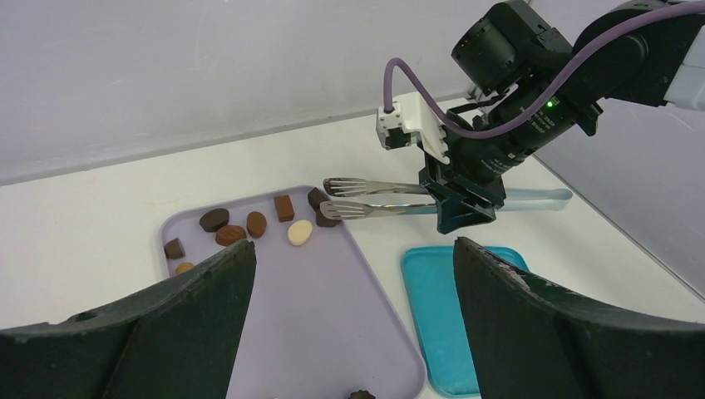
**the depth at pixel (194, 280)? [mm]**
around 96 millimeters

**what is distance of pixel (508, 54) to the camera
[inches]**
around 12 inches

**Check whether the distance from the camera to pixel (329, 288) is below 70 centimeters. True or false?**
true

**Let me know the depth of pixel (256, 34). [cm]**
around 50 centimeters

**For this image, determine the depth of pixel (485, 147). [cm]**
around 34 centimeters

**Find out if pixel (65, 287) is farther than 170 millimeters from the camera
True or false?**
true

